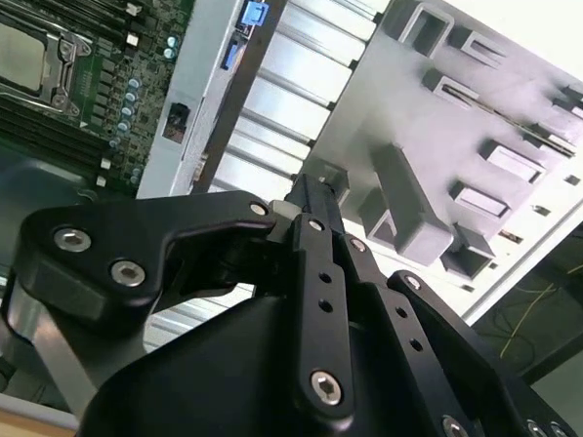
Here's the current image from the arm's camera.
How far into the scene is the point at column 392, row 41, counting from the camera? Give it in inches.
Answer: About 12.4 in.
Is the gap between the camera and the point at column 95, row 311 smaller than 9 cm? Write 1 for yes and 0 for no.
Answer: 1
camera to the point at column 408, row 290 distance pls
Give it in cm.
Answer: About 11.7 cm.
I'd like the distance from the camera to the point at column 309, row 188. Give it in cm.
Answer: About 15.7 cm.
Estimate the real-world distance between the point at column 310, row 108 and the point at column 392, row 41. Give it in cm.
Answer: About 8.7 cm.
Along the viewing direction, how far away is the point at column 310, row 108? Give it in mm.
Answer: About 350 mm.
